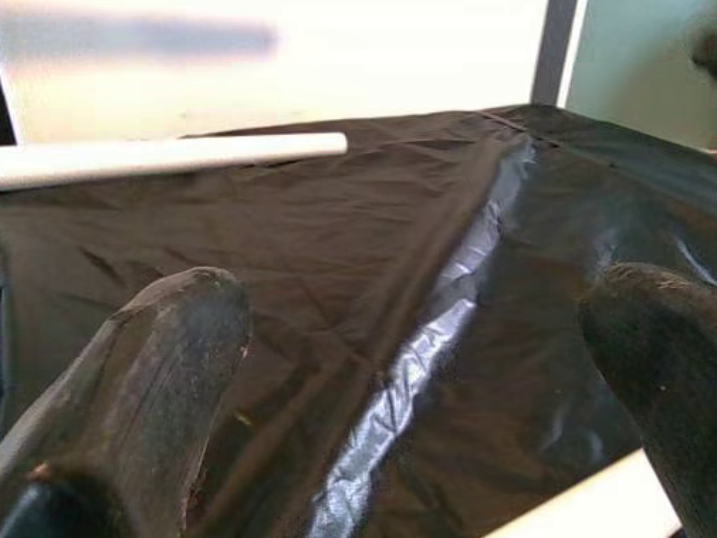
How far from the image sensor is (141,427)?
0.064m

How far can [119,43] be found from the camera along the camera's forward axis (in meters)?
0.661

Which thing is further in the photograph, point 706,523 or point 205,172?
point 205,172

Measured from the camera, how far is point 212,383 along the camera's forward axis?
0.085m

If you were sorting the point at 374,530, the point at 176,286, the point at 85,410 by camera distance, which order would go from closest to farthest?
the point at 85,410 < the point at 176,286 < the point at 374,530

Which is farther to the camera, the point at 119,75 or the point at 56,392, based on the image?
the point at 119,75

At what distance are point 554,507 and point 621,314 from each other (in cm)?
13.0

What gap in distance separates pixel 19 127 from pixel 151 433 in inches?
27.50

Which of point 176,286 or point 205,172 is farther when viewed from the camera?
point 205,172

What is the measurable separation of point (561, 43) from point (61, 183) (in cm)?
80.0

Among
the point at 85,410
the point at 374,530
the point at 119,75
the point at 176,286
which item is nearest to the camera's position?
the point at 85,410

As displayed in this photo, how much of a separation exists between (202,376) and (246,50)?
71.8cm

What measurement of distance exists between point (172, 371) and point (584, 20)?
106.6cm

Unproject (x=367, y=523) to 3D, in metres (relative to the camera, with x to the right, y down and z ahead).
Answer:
(0.003, 0.097, 0.220)

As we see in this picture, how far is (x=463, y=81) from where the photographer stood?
892mm

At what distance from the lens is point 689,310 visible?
0.247 feet

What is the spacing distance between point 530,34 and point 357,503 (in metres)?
0.878

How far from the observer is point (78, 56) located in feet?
2.124

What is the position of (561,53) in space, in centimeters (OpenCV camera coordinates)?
(33.8, -35.8, 95.2)

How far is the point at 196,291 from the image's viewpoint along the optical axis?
0.277 feet

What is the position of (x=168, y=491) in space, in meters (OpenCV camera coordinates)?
(-0.023, 0.027, 0.071)

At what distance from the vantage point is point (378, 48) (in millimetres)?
808

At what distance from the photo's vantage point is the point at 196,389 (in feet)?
0.258
